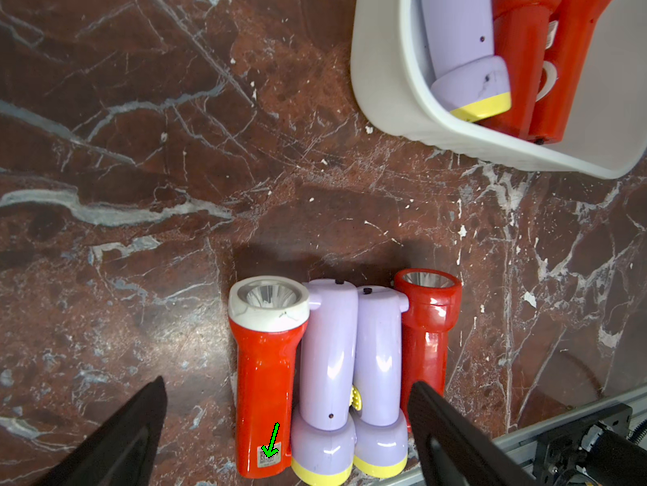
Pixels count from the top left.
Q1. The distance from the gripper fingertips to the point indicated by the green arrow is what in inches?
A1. 4.3

